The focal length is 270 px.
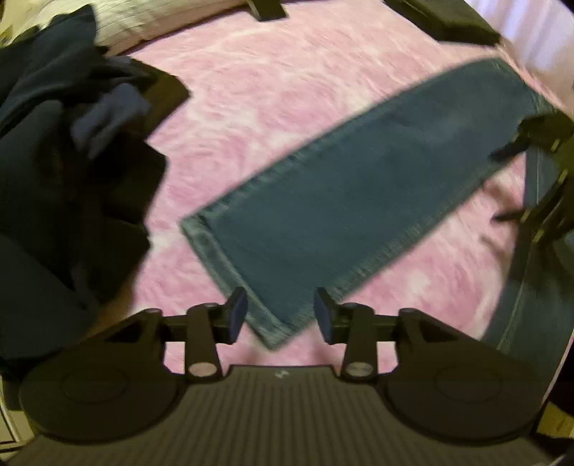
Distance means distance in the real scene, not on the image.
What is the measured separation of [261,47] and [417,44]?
0.365m

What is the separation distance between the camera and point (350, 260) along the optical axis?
0.241 m

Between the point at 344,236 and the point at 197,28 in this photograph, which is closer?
the point at 344,236

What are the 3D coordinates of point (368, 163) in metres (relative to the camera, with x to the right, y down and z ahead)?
(0.099, -0.076, 0.291)

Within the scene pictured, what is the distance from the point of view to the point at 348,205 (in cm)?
26.6

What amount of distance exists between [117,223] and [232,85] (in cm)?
26.3

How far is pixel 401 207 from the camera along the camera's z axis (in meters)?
0.267

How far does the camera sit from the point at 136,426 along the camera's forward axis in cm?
3.6

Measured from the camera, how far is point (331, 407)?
0.156 feet

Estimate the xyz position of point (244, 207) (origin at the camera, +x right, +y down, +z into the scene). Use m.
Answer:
(-0.038, -0.022, 0.263)

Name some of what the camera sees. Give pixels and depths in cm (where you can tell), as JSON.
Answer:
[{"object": "pale ribbed pillow", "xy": [143, 18]}, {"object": "pink fuzzy bedspread", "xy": [287, 107], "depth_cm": 33.2}]

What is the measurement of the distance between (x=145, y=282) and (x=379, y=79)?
0.444 m

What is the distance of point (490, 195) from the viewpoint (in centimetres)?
28.0

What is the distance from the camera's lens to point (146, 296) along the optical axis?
8.84 inches

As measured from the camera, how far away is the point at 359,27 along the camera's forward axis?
0.462 meters

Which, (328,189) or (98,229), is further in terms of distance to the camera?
(328,189)

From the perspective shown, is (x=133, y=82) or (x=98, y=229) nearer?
(x=98, y=229)

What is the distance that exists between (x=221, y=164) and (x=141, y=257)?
0.442ft
